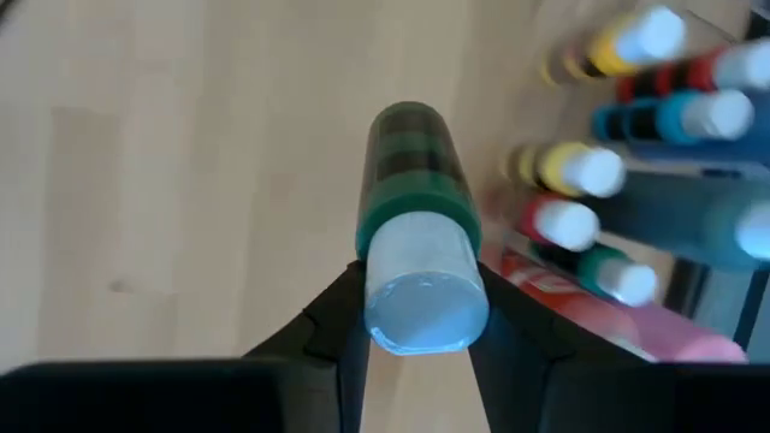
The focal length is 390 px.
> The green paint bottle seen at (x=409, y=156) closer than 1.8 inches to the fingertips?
yes
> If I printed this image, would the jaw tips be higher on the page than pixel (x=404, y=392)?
yes
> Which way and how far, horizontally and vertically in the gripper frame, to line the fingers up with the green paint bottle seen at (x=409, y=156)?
0.1 inches left; 1.2 inches up
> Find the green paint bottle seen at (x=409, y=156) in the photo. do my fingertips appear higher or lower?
lower
